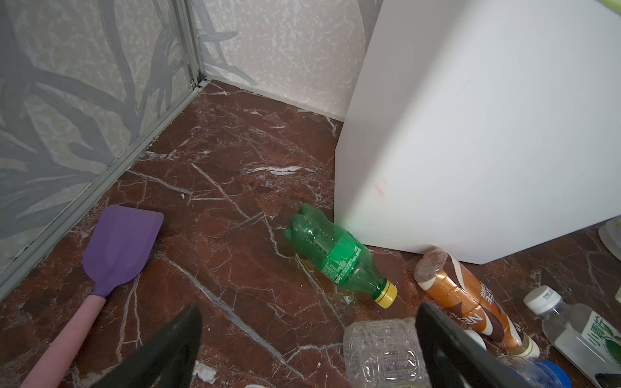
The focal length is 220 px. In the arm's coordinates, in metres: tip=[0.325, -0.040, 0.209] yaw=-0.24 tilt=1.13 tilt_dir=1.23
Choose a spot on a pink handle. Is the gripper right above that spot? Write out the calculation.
Pink handle: at (55, 359)
Where the gripper would land: (271, 351)
Gap right in the image ≈ -0.197 m
Gap up in the image ≈ -0.007 m
Image right, in the arm's axes = (cos(yaw), sin(yaw)) = (cos(-0.24), sin(-0.24)) = (0.971, -0.238)
Image up, in the arm's axes = (-sin(yaw), cos(yaw)) = (0.238, 0.971)
Move = gap right × image right + gap up × image up = -0.197 × (0.971, -0.238) + (-0.007) × (0.238, 0.971) = (-0.193, 0.040) m
New position = tip + move = (0.325, -0.040) + (-0.193, 0.040) = (0.132, 0.000) m
Length of the move = √((-0.193)² + 0.040²) = 0.197 m
Lined up (within 0.02 m)? 0.197 ≥ 0.02, so no
